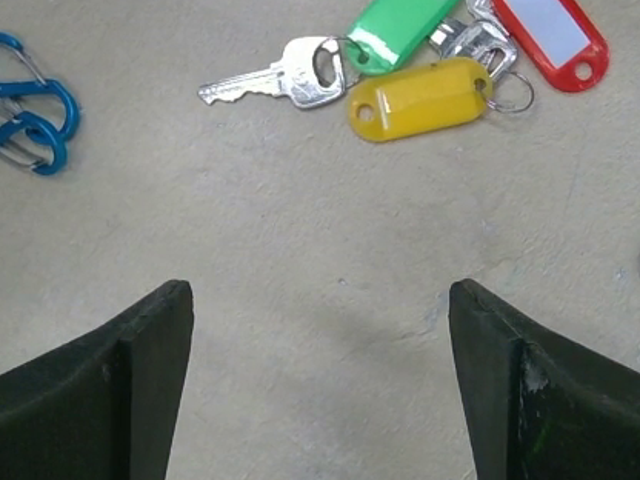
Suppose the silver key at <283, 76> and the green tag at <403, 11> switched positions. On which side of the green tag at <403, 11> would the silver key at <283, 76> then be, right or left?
right
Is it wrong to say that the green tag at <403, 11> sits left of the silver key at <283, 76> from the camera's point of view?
yes
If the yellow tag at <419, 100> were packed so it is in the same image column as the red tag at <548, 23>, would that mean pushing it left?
no
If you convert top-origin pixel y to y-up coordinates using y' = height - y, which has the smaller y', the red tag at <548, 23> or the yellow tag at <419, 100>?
the yellow tag
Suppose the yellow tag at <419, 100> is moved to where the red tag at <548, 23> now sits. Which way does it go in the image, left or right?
right
